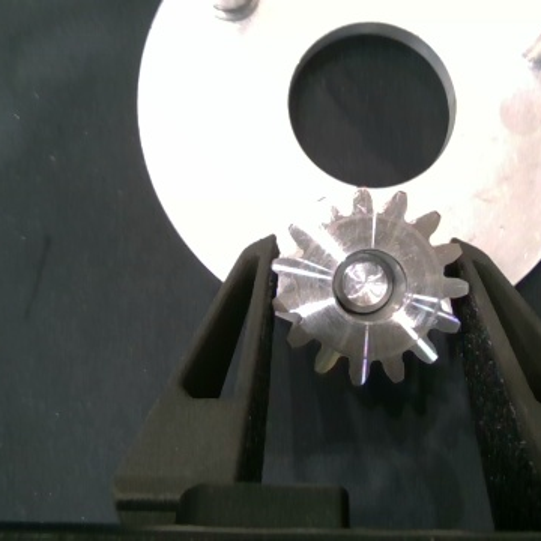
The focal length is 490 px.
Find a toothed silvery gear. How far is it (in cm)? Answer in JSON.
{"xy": [365, 287], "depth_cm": 10.5}
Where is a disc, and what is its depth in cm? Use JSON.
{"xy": [235, 175], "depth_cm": 13.8}
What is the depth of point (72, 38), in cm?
14.0
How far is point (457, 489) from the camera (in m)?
0.146
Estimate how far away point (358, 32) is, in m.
0.146
